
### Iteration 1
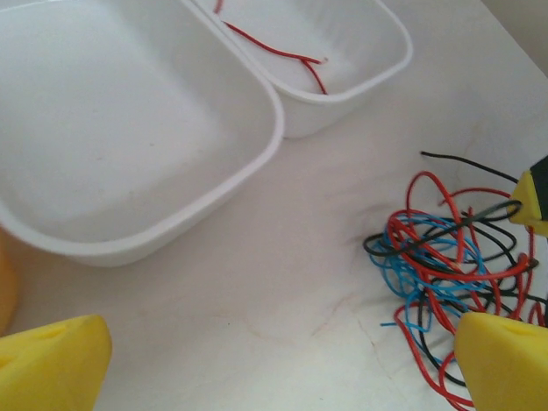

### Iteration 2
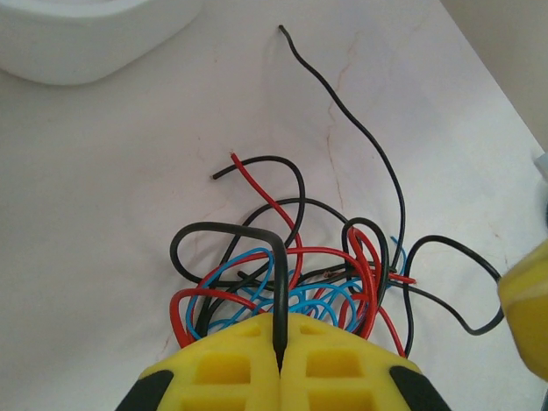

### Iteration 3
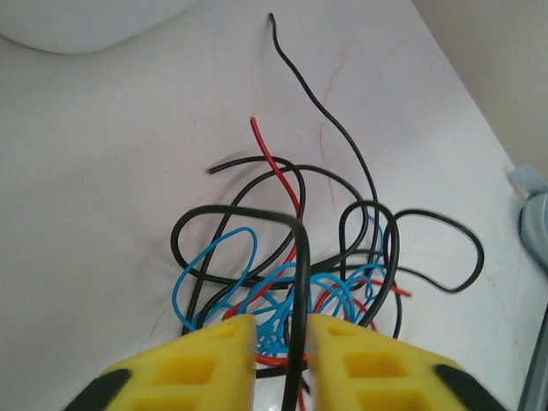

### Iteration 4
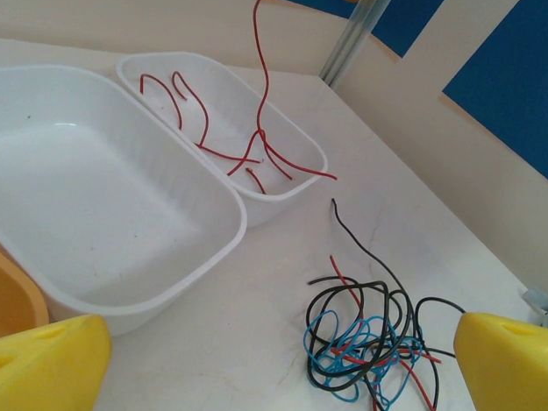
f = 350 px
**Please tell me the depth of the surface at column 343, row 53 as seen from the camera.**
about 30.3 inches

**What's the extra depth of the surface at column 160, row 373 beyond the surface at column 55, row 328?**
about 6.3 inches

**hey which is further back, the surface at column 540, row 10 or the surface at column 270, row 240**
the surface at column 540, row 10

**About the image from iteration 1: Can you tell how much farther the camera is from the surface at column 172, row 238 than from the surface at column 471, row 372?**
about 4.7 inches

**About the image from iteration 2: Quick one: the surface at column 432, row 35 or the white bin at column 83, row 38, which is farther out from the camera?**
the surface at column 432, row 35

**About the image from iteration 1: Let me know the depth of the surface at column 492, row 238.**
about 12.0 inches

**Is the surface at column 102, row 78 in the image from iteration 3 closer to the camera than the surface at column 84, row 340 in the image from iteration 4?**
no

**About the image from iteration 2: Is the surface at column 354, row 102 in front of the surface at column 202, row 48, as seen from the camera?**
no

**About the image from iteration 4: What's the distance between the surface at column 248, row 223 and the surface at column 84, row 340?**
about 10.7 inches

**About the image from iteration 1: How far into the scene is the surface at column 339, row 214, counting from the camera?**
about 10.7 inches

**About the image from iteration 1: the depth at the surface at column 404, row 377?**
about 9.1 inches

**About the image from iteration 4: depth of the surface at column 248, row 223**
about 14.0 inches

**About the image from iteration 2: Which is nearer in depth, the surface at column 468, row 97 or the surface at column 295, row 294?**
the surface at column 295, row 294

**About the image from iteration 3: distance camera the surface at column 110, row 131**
about 6.8 inches

